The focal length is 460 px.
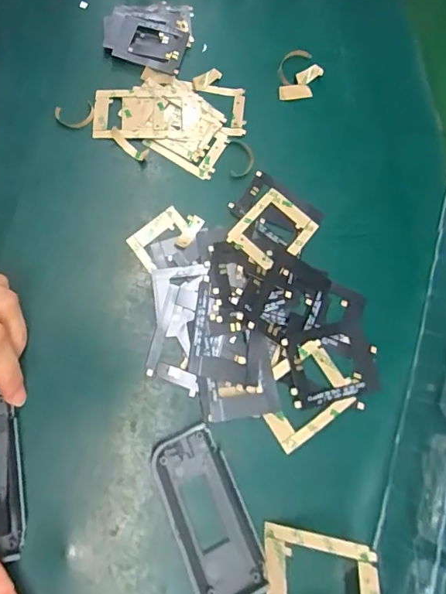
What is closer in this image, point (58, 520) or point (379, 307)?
point (58, 520)

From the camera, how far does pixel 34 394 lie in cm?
28.3

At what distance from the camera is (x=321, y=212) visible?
32.6cm

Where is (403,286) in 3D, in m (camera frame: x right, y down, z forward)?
(0.111, -0.015, 0.332)

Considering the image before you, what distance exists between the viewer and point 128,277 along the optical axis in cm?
29.7

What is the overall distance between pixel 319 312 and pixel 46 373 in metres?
0.170

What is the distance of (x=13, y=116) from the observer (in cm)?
28.6

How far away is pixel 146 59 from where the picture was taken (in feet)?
1.011

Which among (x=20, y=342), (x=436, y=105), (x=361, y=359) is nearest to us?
(x=20, y=342)

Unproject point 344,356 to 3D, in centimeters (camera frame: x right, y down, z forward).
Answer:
(6.8, 2.7, 31.8)

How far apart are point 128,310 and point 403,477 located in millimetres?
175

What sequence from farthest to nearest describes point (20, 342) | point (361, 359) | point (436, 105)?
point (436, 105)
point (361, 359)
point (20, 342)

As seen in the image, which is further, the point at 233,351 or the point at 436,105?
the point at 436,105

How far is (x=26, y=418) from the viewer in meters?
0.280

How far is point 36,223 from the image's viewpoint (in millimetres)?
290

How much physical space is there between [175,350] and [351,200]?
0.523ft

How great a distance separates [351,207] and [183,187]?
4.63 inches

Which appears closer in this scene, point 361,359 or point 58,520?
point 58,520

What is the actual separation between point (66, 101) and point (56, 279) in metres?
0.127

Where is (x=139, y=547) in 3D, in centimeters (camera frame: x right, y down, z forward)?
(-4.9, 12.0, 28.6)

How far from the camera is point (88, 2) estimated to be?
0.311 meters

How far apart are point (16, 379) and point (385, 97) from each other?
0.324m

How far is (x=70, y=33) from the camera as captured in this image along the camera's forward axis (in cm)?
30.5
